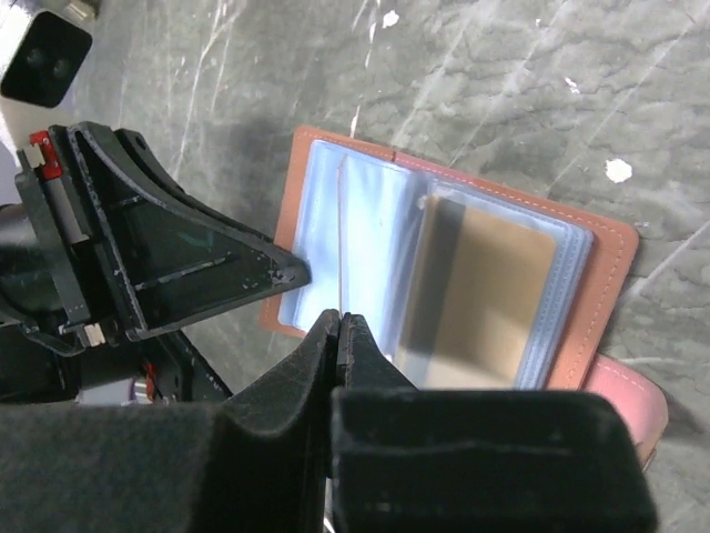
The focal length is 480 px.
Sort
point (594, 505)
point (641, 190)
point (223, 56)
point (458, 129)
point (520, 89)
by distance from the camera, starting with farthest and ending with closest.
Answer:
point (223, 56)
point (458, 129)
point (520, 89)
point (641, 190)
point (594, 505)

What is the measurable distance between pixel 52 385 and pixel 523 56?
0.404 metres

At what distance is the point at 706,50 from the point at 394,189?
0.359ft

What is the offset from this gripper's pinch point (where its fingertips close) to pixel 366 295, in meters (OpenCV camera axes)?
(0.008, -0.005, 0.065)

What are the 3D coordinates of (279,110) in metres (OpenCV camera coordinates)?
(-0.042, -0.086, 0.264)

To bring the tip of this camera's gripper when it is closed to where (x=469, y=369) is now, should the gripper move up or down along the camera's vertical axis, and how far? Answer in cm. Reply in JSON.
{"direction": "down", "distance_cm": 2.0}

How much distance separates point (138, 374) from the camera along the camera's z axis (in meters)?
0.442

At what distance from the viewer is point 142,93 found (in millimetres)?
408

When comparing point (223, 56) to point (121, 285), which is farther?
point (223, 56)

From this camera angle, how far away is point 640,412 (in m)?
0.140

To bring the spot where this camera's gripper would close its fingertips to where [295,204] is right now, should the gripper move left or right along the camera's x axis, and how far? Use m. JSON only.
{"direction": "left", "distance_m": 0.026}

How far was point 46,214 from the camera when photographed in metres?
0.207

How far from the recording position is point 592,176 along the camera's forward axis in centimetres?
14.5

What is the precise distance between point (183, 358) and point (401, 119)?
298 millimetres

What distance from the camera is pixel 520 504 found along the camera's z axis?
30 mm

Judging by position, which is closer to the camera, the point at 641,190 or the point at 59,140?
the point at 641,190

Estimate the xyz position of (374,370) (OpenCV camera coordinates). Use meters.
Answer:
(0.004, 0.021, 0.097)

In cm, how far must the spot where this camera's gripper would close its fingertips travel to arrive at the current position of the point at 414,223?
6.1

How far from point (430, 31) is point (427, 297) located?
102 mm

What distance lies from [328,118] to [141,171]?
92 mm

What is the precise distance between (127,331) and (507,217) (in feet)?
0.570

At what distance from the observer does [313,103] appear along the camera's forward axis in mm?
241

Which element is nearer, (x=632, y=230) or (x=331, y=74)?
(x=632, y=230)

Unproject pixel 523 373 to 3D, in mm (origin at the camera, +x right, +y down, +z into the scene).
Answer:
(57, 37, 163)

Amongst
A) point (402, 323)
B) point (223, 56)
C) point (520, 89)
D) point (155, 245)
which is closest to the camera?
point (520, 89)

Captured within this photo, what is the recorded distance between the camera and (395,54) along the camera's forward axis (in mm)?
197

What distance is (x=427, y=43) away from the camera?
184 mm
